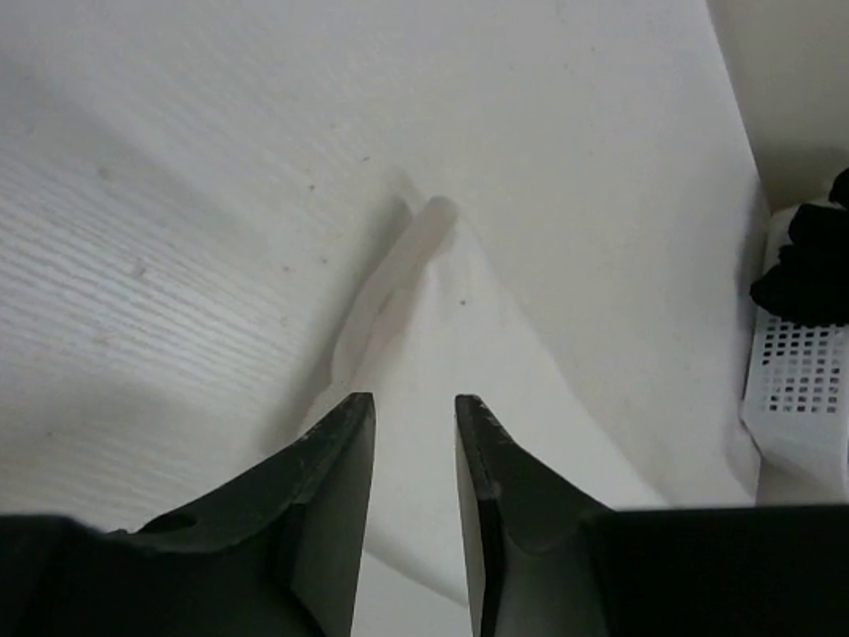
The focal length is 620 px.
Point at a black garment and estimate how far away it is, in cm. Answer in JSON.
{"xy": [821, 281], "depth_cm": 62.5}
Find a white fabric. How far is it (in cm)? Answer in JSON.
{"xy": [434, 331], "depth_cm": 24.3}
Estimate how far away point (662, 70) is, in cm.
45.6
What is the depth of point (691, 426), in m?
0.55
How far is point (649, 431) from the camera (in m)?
0.47
